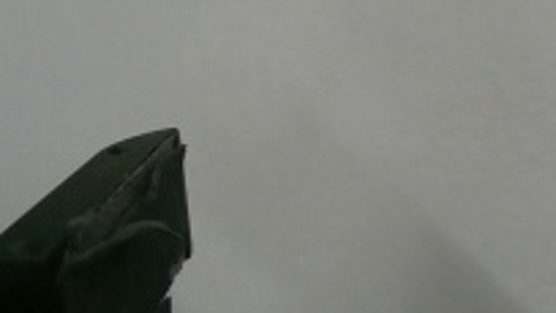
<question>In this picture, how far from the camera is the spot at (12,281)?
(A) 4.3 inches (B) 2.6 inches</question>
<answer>B</answer>
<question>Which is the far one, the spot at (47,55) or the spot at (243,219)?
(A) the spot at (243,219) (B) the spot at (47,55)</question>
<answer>B</answer>
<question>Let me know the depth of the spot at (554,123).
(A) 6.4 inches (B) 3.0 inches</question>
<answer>A</answer>
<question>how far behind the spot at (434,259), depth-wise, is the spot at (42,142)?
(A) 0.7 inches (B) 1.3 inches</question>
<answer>B</answer>
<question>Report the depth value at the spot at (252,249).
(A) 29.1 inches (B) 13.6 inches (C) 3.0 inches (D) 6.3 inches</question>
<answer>D</answer>
